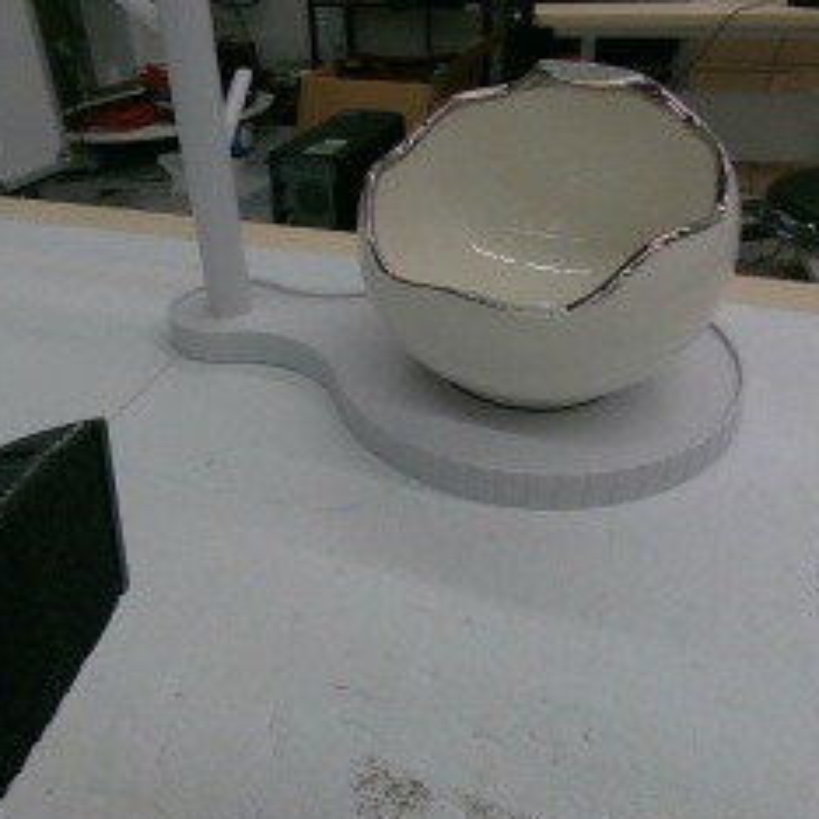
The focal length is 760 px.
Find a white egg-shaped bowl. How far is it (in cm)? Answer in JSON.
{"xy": [547, 229], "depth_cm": 31.7}
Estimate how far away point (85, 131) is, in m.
2.615
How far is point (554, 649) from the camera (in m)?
0.213
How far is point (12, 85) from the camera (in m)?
2.371
